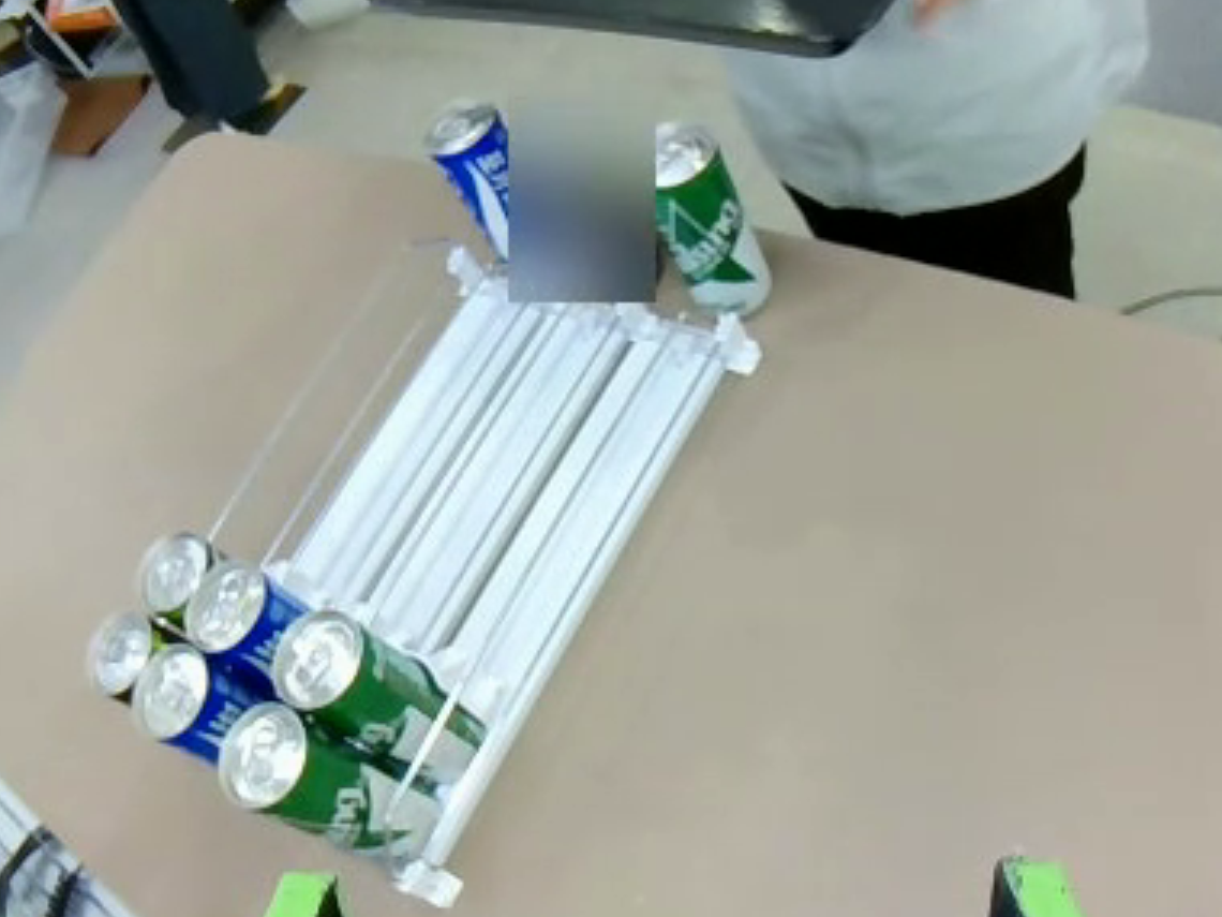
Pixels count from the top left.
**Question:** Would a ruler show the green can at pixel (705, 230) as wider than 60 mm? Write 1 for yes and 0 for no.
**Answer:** 0

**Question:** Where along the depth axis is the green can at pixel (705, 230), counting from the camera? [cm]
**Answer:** ~66.0 cm

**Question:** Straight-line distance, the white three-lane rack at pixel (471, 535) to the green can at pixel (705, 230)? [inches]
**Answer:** ~9.2 in

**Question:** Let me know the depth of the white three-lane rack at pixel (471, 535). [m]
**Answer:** ~0.712 m

